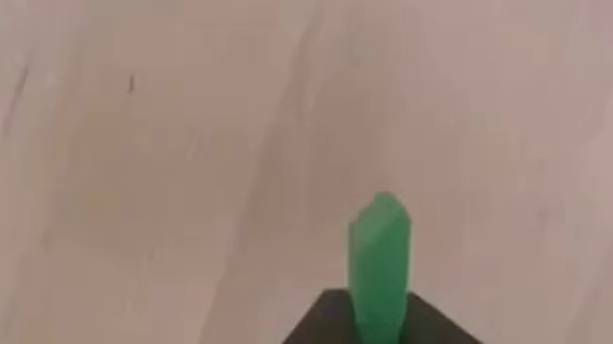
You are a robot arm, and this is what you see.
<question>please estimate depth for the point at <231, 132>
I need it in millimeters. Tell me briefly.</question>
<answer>Somewhere near 153 millimeters.</answer>
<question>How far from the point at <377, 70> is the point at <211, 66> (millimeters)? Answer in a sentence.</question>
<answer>It's about 38 millimeters.</answer>
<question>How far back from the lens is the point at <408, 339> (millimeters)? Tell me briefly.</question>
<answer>About 84 millimeters from the camera.</answer>
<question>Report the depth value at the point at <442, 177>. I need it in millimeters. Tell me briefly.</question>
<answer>About 157 millimeters.</answer>
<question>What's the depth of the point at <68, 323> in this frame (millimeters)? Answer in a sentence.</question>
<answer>It's 158 millimeters away.</answer>
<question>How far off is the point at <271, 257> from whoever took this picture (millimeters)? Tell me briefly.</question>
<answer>158 millimeters or so.</answer>
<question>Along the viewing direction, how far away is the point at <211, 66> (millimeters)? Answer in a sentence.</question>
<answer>It's roughly 151 millimeters from the lens.</answer>
